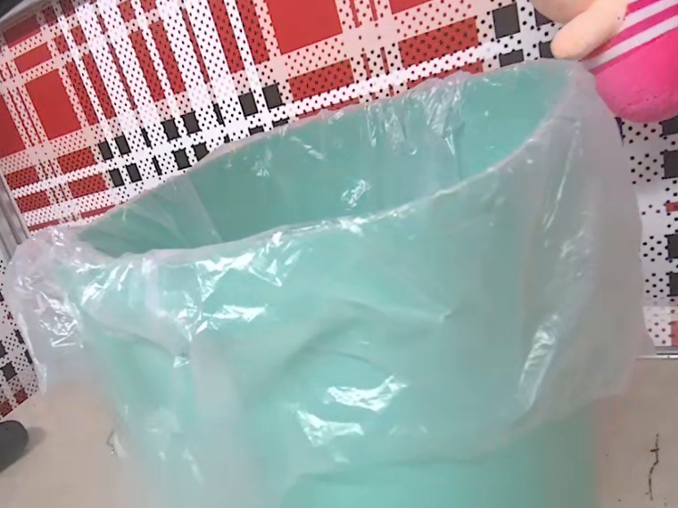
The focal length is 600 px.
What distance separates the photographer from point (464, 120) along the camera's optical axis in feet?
1.164

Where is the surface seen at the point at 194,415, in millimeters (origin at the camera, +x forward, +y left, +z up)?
(203, 52, -54)

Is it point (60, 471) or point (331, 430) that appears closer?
point (331, 430)

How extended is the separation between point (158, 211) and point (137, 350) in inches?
5.23

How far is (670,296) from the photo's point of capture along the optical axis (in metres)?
0.584

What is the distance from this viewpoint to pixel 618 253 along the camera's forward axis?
217mm

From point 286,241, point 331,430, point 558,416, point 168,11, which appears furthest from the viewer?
point 168,11

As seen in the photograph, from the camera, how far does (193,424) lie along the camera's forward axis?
0.206m

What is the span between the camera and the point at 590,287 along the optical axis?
206 millimetres

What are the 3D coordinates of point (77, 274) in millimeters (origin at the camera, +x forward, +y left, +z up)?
(206, 96, -7)

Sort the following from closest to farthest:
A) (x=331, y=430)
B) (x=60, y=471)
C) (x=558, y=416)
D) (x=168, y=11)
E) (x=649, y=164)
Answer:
(x=331, y=430)
(x=558, y=416)
(x=649, y=164)
(x=60, y=471)
(x=168, y=11)

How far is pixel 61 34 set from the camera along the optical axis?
2.292ft

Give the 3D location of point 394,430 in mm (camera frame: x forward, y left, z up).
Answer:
(194, -17, -54)

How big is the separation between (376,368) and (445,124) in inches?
8.05

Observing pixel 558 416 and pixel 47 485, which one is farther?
pixel 47 485

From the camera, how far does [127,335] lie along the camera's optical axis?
7.90 inches

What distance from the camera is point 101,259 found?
0.204 metres

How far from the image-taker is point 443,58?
57.7cm

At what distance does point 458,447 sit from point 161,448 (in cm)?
10.7

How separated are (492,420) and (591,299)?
48 millimetres

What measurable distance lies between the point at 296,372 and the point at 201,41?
1.738ft

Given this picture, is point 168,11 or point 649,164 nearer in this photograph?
point 649,164

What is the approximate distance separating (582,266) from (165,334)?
133 mm
